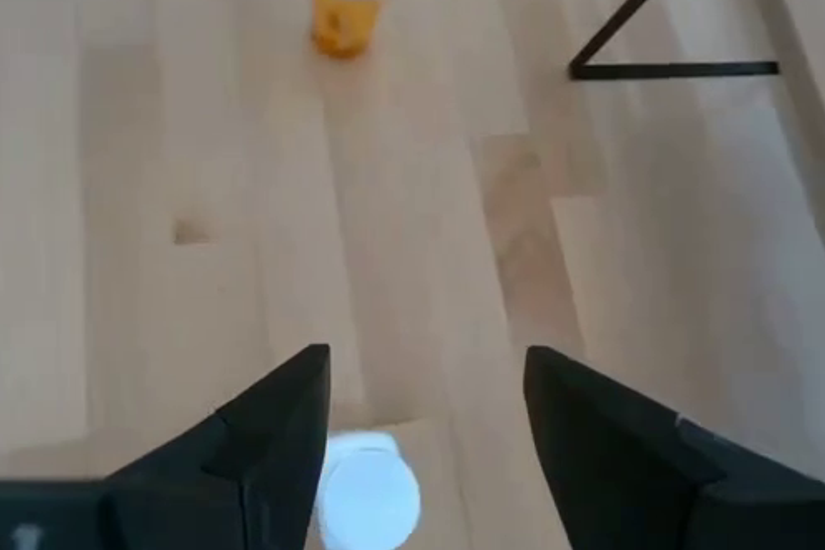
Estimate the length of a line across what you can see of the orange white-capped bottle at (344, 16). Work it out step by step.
Physical size ≈ 3.9 cm
Edges: (312, 16), (377, 16)
Size in the image = 377 - 312 = 65 px
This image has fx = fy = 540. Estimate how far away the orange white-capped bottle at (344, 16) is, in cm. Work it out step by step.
Distance = focal length × physical size / size in the image = 540 × 3.9 / 65 = 32.4 cm
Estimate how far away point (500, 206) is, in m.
0.344
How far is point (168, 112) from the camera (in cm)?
32.0
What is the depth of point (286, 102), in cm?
33.5
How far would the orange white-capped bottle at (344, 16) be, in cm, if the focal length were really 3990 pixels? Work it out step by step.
Distance = focal length × physical size / size in the image = 3990 × 3.9 / 65 = 239.4 cm
